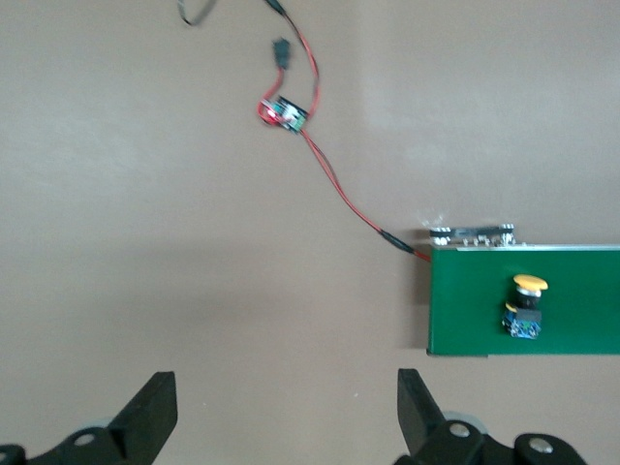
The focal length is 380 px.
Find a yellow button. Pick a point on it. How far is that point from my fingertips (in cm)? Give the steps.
Where the fingertips would meet: pixel (289, 378), depth ≈ 16.4 cm
Yellow button: pixel (530, 283), depth ≈ 48.4 cm
Forward = object depth - fingertip depth = 48.4 - 16.4 = 32.0 cm
Right of the fingertips ≈ 29.3 cm
Down from the fingertips ≈ -0.2 cm
Distance = sqrt(forward^2 + right^2 + down^2) = sqrt(32.0^2 + 29.3^2 + (-0.2)^2) = 43.4 cm
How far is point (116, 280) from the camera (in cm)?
59.0
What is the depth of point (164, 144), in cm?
55.7
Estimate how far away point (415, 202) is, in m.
0.557
